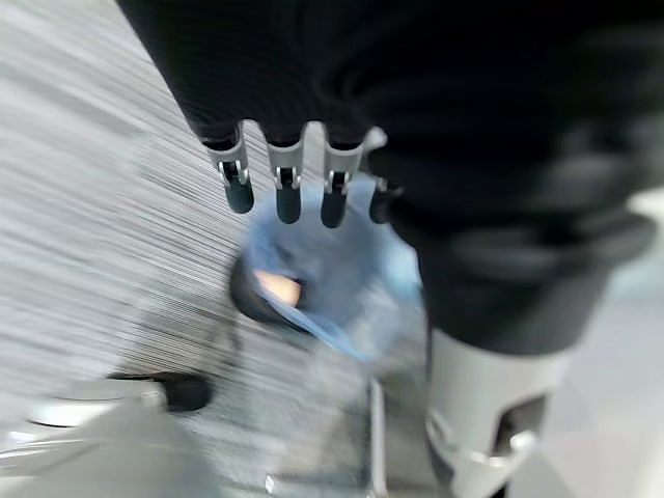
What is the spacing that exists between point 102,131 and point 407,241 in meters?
0.668

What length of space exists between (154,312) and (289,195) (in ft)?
1.573

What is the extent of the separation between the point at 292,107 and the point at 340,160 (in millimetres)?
51

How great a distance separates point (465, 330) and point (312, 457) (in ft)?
2.238

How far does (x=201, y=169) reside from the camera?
60.7 centimetres

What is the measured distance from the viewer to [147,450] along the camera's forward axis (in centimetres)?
22.2

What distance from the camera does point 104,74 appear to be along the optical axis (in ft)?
1.826

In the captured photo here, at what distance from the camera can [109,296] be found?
526 millimetres

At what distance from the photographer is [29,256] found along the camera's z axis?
0.489 m

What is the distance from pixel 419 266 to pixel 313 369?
24.99 inches

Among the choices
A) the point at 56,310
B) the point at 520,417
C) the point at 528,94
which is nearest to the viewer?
the point at 528,94

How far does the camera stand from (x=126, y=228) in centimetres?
54.6

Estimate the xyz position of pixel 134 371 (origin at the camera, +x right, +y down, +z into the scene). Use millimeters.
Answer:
(-331, 168, 527)

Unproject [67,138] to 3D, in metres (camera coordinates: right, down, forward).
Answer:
(-0.440, -0.210, 0.526)

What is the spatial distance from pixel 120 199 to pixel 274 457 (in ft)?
1.745

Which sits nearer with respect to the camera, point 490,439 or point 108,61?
point 490,439

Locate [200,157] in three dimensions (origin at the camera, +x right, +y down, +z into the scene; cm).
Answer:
(-25.9, -20.7, 60.9)

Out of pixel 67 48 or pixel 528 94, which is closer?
pixel 528 94

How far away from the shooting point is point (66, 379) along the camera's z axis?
1.597 ft

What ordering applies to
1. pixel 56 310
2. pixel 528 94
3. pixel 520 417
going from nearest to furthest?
pixel 528 94 < pixel 520 417 < pixel 56 310

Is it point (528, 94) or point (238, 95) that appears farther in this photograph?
point (238, 95)

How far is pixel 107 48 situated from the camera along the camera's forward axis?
563 mm

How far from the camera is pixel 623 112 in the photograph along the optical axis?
4.7cm
